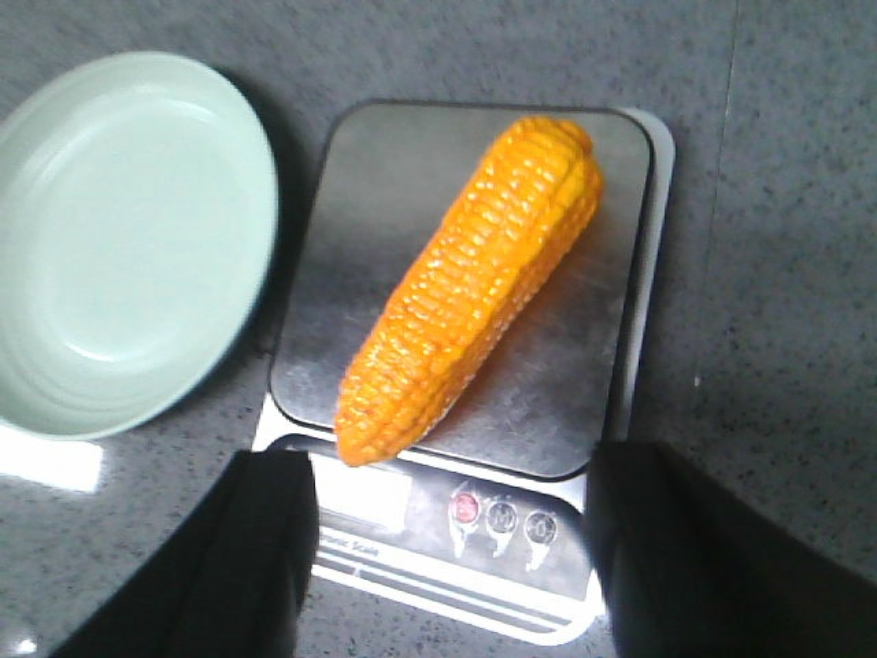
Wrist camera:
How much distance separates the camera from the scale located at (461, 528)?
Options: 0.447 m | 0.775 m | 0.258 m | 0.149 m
0.258 m
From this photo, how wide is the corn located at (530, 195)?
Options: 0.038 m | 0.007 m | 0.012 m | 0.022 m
0.038 m
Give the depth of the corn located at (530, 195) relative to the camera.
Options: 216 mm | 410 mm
216 mm
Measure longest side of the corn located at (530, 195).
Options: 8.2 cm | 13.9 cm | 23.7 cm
13.9 cm
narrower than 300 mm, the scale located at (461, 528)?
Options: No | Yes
Yes
